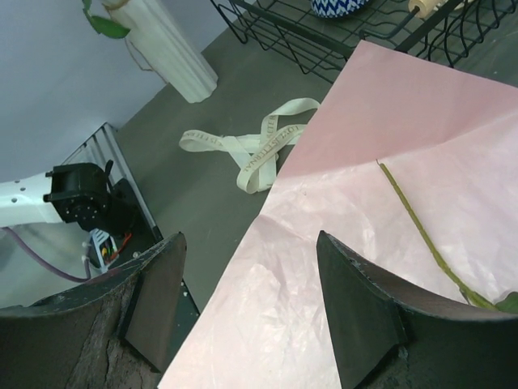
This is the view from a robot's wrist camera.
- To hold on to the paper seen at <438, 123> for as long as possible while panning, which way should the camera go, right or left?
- right
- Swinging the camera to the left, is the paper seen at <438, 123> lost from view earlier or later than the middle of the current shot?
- earlier
